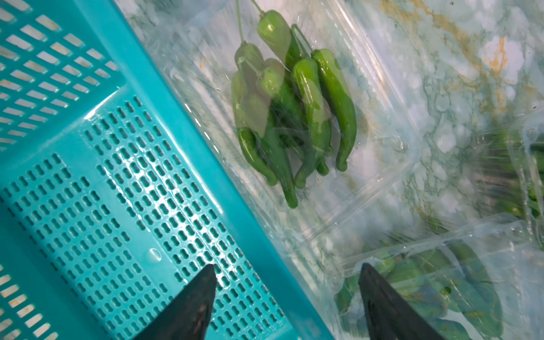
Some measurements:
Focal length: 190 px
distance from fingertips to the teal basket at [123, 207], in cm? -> 17.4 cm
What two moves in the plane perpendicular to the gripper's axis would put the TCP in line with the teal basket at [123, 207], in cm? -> left: 15.2 cm; down: 2.5 cm
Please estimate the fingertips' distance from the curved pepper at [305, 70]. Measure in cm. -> 12.9 cm
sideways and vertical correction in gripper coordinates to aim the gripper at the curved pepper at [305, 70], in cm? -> right: 1.6 cm; up: 8.4 cm
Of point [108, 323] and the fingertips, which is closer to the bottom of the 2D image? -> point [108, 323]
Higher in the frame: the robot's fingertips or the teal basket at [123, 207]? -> the teal basket at [123, 207]
